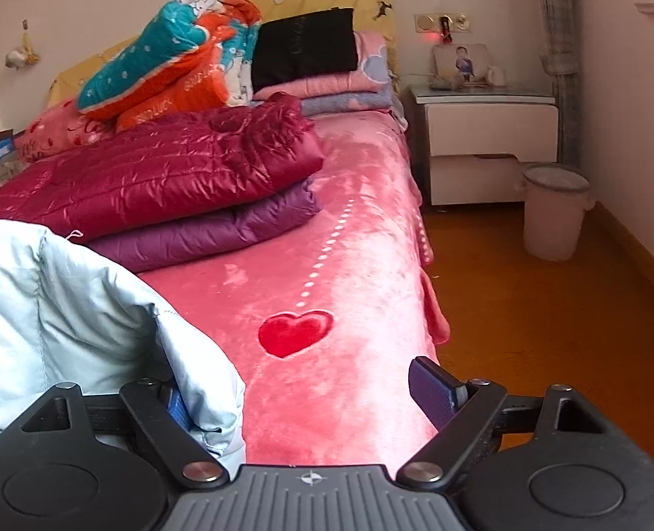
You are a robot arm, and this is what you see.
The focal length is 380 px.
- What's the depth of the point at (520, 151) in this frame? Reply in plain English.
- That's 124.1 cm.
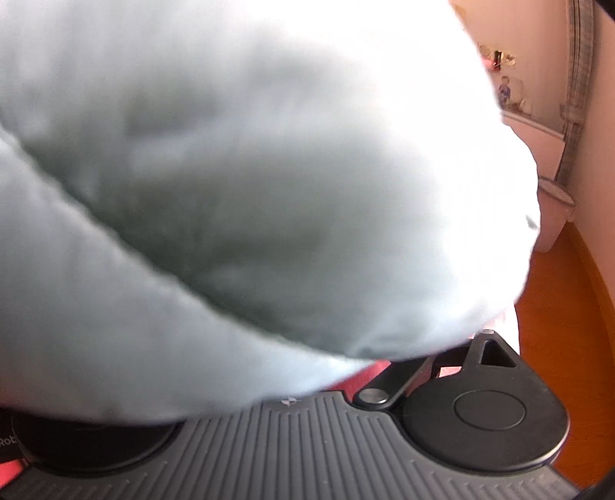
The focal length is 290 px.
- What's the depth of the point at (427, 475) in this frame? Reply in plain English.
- That's 3.3 cm.
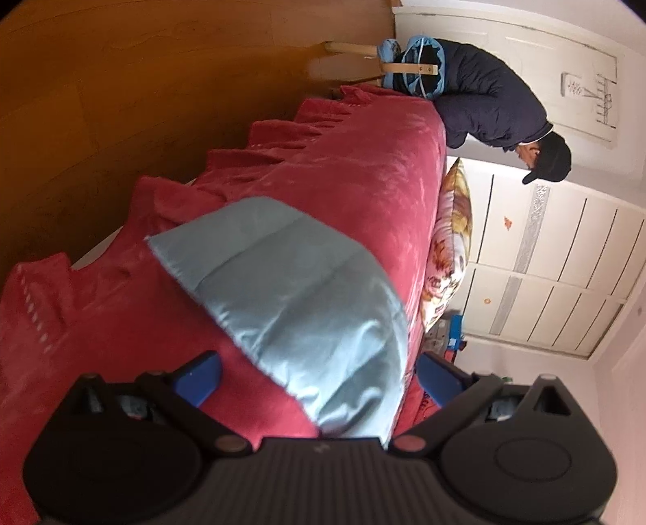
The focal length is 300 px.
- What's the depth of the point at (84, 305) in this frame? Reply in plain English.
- That's 16.0 cm.
